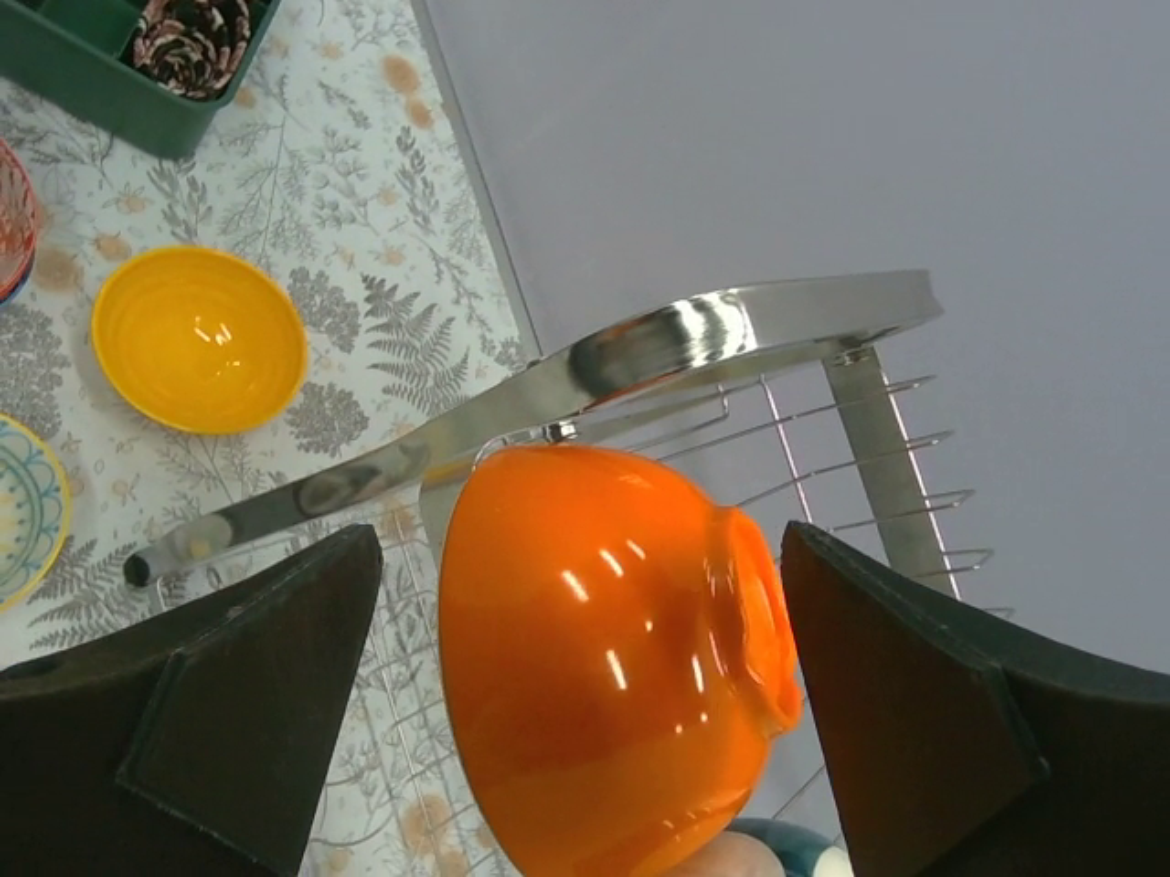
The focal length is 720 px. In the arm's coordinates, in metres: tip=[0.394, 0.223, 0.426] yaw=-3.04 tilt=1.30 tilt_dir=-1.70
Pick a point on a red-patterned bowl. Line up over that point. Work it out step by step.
Red-patterned bowl: pixel (19, 201)
Spot straight below the gripper: (556, 544)
Gap right in the image ≈ -0.128 m
Gap up in the image ≈ 0.218 m
Image right, in the arm's axes = (cos(yaw), sin(yaw)) = (cos(-3.04), sin(-3.04)) = (-0.995, -0.101)
Image up, in the arm's axes = (-sin(yaw), cos(yaw)) = (0.101, -0.995)
Move = gap right * image right + gap up * image up = -0.128 * (-0.995, -0.101) + 0.218 * (0.101, -0.995) = (0.149, -0.204) m
Target = tip + move = (0.394, 0.223) + (0.149, -0.204) = (0.543, 0.019) m
Length of the move = sqrt(0.149^2 + (-0.204)^2) = 0.253 m
Already lined up (within 0.02 m)? 0.253 >= 0.02, so no
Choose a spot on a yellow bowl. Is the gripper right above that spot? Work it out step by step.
Yellow bowl: pixel (202, 346)
Spot straight below the gripper: (556, 544)
Gap right in the image ≈ -0.018 m
Gap up in the image ≈ 0.197 m
Image right, in the arm's axes = (cos(yaw), sin(yaw)) = (cos(-3.04), sin(-3.04)) = (-0.995, -0.101)
Image up, in the arm's axes = (-sin(yaw), cos(yaw)) = (0.101, -0.995)
Move = gap right * image right + gap up * image up = -0.018 * (-0.995, -0.101) + 0.197 * (0.101, -0.995) = (0.038, -0.194) m
Target = tip + move = (0.394, 0.223) + (0.038, -0.194) = (0.432, 0.029) m
Length of the move = sqrt(0.038^2 + (-0.194)^2) = 0.198 m
Lined up (within 0.02 m)? 0.198 >= 0.02, so no
